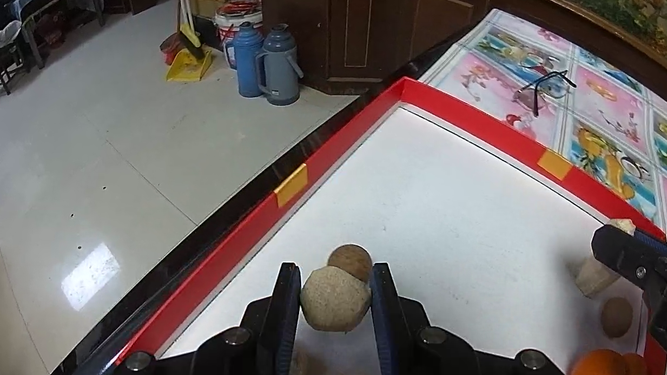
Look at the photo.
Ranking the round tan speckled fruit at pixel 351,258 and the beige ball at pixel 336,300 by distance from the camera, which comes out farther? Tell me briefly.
Looks like the round tan speckled fruit.
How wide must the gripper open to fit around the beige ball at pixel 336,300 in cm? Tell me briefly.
Roughly 2.5cm.
